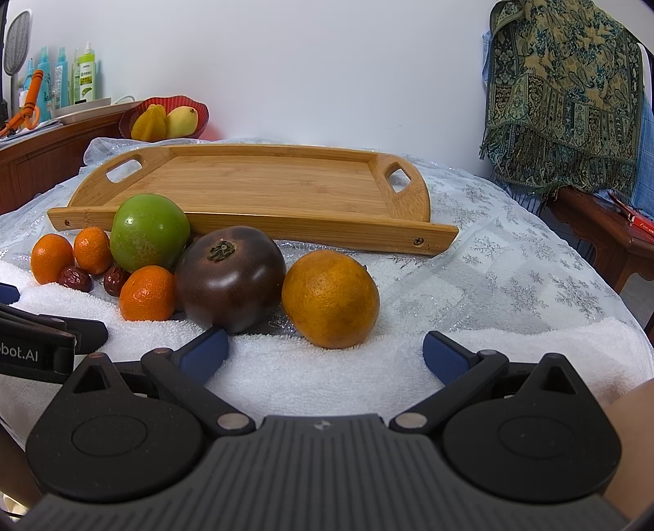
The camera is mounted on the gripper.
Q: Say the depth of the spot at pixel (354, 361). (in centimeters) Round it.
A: roughly 14 centimeters
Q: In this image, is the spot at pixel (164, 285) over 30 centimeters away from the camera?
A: no
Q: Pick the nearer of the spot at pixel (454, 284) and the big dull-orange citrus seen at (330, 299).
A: the big dull-orange citrus seen at (330, 299)
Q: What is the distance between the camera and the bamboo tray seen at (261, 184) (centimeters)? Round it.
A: roughly 32 centimeters
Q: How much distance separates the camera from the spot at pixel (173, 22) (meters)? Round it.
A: roughly 0.56 meters
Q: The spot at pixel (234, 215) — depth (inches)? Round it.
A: roughly 8 inches
